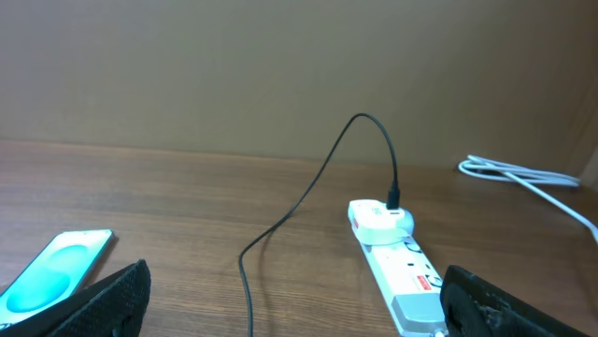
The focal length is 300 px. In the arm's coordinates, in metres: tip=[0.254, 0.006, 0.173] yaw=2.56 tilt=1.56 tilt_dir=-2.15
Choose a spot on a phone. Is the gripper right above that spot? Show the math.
Phone: at (52, 276)
Where the gripper would land: below the image
Error right in the image ≈ -0.250 m
Error up in the image ≈ 0.165 m
Image right, in the arm's axes = (cos(yaw), sin(yaw)) = (cos(2.56), sin(2.56)) = (-0.836, 0.549)
Image up, in the arm's axes = (-sin(yaw), cos(yaw)) = (-0.549, -0.836)
Move = error right × image right + error up × image up = -0.250 × (-0.836, 0.549) + 0.165 × (-0.549, -0.836) = (0.118, -0.275) m
Target = tip + move = (0.254, 0.006) + (0.118, -0.275) = (0.372, -0.269) m
Length of the move = √(0.118² + (-0.275)²) = 0.299 m
Lined up (within 0.02 m)? 0.299 ≥ 0.02, so no
